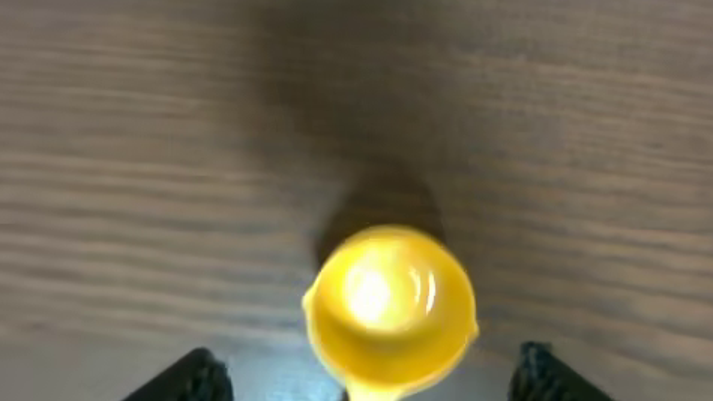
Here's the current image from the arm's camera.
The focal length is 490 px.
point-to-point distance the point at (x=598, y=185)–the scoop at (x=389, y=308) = 0.113 m
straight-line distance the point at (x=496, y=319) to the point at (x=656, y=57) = 0.144 m
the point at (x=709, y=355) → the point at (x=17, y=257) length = 0.320 m
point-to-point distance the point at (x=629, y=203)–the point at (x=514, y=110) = 0.070 m
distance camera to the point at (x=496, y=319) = 0.221 m
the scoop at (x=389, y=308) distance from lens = 0.205 m
